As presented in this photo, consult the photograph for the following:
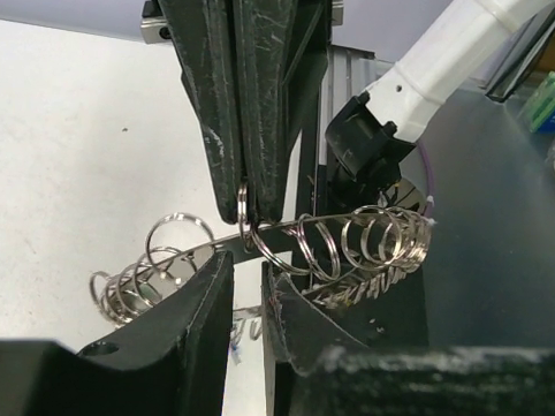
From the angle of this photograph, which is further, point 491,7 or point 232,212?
point 491,7

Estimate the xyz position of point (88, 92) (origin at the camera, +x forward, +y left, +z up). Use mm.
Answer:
(640, 272, 165)

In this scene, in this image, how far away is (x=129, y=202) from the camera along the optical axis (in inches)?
21.63

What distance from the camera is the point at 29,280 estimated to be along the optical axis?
47.7 cm

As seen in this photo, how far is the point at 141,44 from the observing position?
28.15 inches

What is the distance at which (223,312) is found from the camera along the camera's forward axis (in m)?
0.124

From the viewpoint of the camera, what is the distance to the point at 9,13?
0.748 m

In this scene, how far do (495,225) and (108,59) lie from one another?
1.997ft

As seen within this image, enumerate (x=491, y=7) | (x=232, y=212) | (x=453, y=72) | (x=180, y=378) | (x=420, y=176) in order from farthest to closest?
(x=420, y=176), (x=453, y=72), (x=491, y=7), (x=232, y=212), (x=180, y=378)

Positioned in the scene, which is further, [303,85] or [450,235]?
[450,235]

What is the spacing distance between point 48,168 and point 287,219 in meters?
0.307

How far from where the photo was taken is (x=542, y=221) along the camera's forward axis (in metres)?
0.629

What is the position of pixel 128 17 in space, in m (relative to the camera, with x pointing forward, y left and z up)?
(0.740, 0.247, 0.314)

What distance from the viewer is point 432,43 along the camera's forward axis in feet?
1.413

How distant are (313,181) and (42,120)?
37.7 cm

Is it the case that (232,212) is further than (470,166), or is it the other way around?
(470,166)

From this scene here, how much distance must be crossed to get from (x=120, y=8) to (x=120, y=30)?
0.137 ft

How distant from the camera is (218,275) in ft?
0.390

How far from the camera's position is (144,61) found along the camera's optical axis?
0.693 meters

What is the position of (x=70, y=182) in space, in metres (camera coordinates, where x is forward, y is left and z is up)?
(0.553, 0.257, 0.032)

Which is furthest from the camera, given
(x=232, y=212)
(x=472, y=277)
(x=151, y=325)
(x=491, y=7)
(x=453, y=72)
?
(x=472, y=277)

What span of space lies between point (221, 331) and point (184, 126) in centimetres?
54.5

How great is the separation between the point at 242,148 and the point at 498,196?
60.2 centimetres
